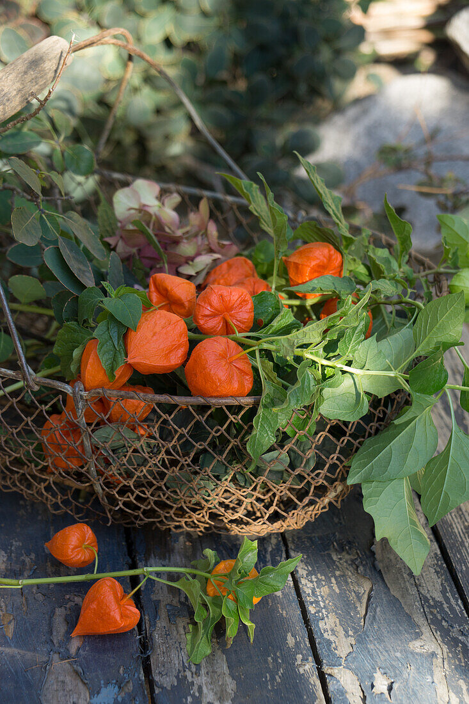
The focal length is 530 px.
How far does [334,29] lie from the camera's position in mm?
1344

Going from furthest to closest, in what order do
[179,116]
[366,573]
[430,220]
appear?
[430,220], [179,116], [366,573]

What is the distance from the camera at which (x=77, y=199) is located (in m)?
1.08

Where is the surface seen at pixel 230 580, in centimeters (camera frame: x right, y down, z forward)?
(0, 20, 48)

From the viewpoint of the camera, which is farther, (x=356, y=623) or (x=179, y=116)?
(x=179, y=116)

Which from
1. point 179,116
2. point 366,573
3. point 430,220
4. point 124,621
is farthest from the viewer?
point 430,220

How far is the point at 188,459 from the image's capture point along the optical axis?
0.50m

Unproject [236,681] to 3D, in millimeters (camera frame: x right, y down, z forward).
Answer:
(2, 297, 480)

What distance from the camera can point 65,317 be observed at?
54cm

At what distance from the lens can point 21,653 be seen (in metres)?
0.48

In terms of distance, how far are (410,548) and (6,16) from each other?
1414 millimetres

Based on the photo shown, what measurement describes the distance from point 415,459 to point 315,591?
0.61 ft

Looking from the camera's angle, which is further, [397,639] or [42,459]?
[42,459]

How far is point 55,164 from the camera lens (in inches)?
27.9

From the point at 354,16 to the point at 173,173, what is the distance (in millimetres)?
795

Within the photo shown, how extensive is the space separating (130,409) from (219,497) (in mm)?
122

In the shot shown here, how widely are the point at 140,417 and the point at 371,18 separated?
5.68ft

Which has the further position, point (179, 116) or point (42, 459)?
point (179, 116)

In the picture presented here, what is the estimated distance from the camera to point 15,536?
58 cm

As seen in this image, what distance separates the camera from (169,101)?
1367 millimetres

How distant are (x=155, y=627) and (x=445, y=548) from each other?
0.33 m

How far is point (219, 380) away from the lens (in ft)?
1.51

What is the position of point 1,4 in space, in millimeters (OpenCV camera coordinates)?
(-550, -821, 1257)
